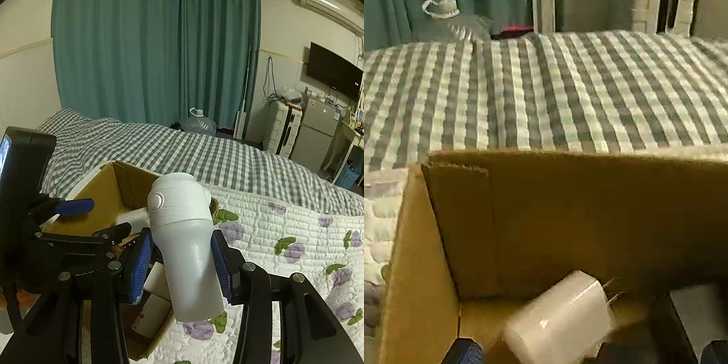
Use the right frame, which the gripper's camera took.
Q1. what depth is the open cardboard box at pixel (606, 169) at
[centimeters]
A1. Approximately 18 centimeters.

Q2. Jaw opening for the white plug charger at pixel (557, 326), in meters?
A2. Looks like 0.06 meters.

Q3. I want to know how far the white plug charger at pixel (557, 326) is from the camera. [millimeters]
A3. I'd estimate 204 millimeters.

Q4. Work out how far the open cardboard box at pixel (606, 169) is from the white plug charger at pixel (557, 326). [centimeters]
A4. 8 centimeters or so.

